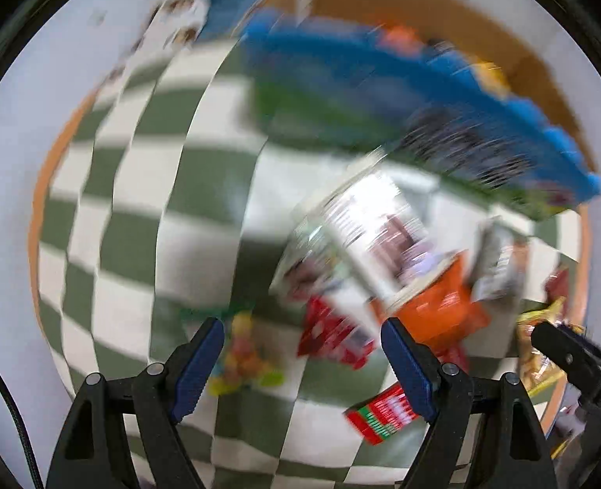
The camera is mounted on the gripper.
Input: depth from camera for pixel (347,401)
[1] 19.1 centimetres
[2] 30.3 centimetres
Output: [1] 19.1 centimetres
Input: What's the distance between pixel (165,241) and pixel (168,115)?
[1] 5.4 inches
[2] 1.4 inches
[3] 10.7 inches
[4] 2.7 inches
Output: [1] 5.4 inches
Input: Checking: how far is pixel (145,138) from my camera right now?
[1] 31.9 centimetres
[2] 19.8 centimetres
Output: [2] 19.8 centimetres
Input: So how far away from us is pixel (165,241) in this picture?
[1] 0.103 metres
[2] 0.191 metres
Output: [2] 0.191 metres
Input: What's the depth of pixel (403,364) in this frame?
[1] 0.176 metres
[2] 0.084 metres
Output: [2] 0.084 metres
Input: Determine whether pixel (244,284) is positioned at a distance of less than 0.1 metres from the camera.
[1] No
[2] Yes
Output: [1] No
